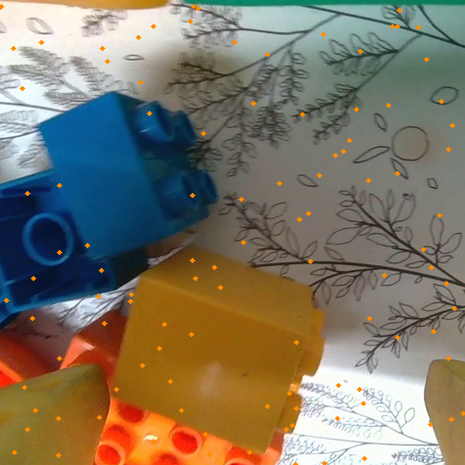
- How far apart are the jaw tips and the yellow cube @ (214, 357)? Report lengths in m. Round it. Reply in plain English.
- Straight-line range from the fingertips to the yellow cube @ (214, 357): 0.02 meters.
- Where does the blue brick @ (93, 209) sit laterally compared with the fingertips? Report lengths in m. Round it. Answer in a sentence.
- Relative to the jaws, the side-to-side position of the blue brick @ (93, 209) is 0.04 meters left.
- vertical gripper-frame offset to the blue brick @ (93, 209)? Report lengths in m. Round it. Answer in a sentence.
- The end-effector-frame vertical offset from the gripper line to the blue brick @ (93, 209) comes out to 0.04 meters up.
